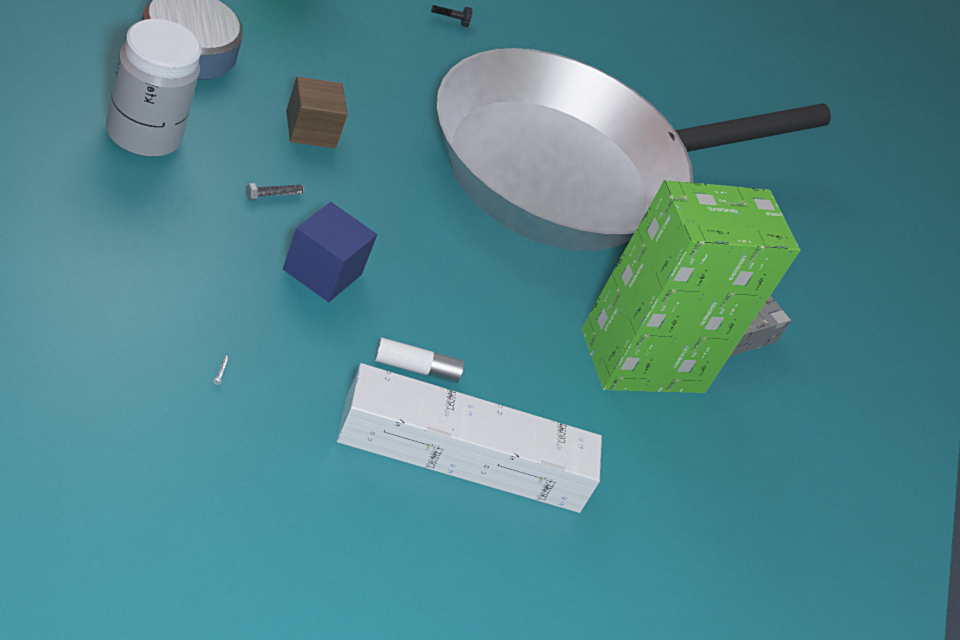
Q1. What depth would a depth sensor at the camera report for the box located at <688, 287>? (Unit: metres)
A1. About 1.11 m from the camera.

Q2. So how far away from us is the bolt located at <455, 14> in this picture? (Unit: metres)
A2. The depth is 1.46 m.

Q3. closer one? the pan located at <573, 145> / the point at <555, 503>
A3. The point at <555, 503> sits closer.

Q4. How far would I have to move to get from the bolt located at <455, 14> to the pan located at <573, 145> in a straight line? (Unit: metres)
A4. 0.19 m or so.

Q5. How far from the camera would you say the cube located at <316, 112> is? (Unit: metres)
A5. Roughly 1.25 m from the viewpoint.

